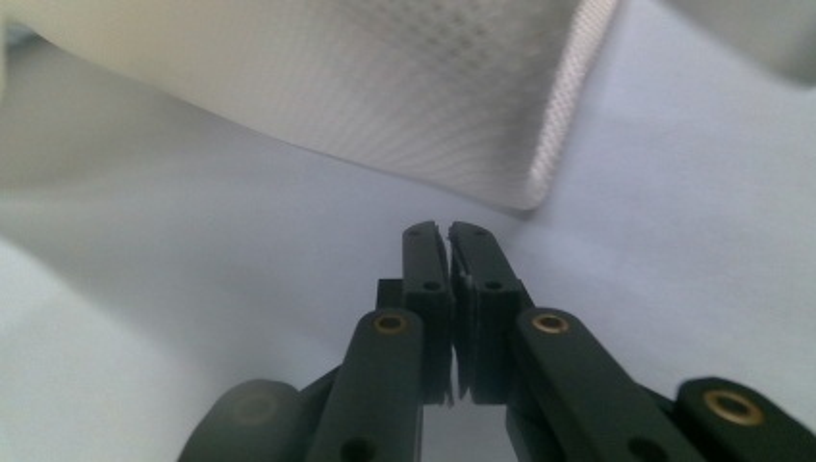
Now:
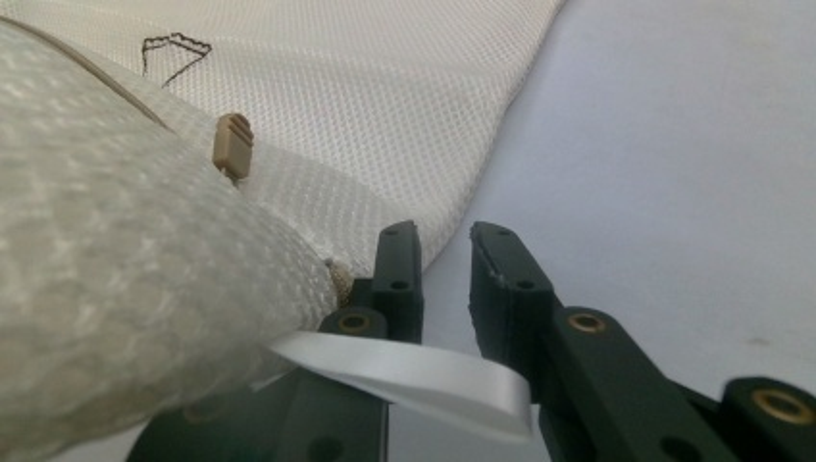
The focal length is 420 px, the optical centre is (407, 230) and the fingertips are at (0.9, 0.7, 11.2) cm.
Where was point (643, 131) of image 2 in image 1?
[738, 100]
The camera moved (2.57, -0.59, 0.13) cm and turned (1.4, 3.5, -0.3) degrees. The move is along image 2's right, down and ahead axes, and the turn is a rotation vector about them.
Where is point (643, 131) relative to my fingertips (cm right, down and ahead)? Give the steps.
In image 1: (738, 100)
Lens distortion: small
With the camera's turn undone = (738, 100) rotated by (-1.4, -3.5, 0.3) degrees = (697, 118)
Shift in x = 697 - 643 = 54 px
Pixels from centre = 697 - 407 = 290 px
Depth = (focal length * move right - pixels from centre * move ahead) / shift = (420 * 2.57 - 290 * 0.13) / 54 = (1079.4 - 37.7) / 54 = 1041.7 / 54 = 19.3 cm
Right of the camera ≈ 11.0 cm
Down from the camera ≈ -4.6 cm
From the fingertips = (right, down, depth) - fingertips = (11.0, -4.6, 19.3) - (0.9, 0.7, 11.2) = (10.1, -5.3, 8.1) cm
If I closed now, would that point be between the fingertips? no
